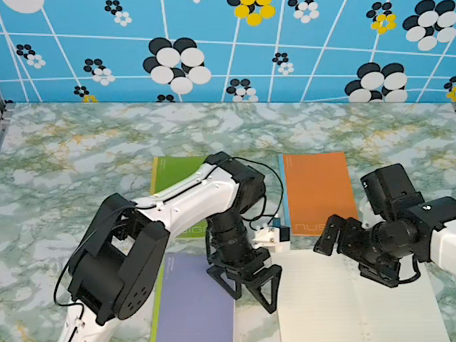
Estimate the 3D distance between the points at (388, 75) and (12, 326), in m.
0.995
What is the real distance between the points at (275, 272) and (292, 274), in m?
0.091
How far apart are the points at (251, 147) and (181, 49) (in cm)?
28.3
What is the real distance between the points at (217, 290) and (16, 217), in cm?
45.7
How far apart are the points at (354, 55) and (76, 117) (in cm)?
68.7
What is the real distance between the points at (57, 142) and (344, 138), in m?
0.679
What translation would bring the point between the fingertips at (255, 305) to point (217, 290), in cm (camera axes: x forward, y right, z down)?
3.1, -6.4, -1.7
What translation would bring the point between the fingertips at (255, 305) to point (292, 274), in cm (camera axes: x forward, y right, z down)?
1.5, 6.8, -5.0
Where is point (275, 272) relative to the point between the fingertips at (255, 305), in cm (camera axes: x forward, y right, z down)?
-6.1, 2.6, -7.3
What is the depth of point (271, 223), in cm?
87.0
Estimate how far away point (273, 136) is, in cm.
117.4
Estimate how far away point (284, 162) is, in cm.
111.3
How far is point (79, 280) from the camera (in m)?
0.598
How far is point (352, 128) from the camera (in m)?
1.194
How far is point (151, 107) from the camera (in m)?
1.235
